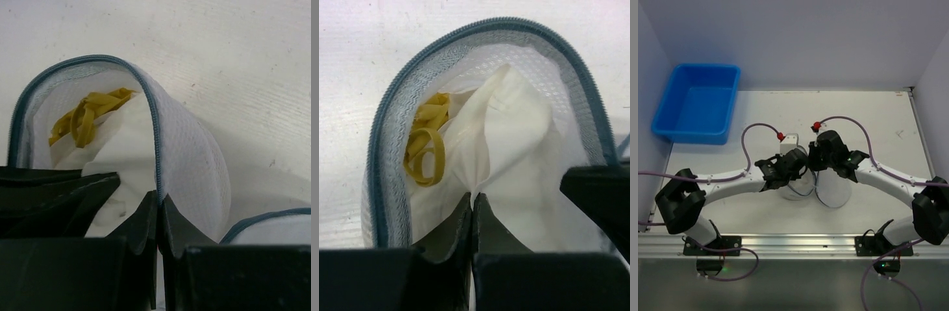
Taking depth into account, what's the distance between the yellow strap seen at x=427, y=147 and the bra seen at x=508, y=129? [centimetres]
4.9

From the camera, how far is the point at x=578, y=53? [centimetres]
23.5

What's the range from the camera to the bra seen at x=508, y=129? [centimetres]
15.3

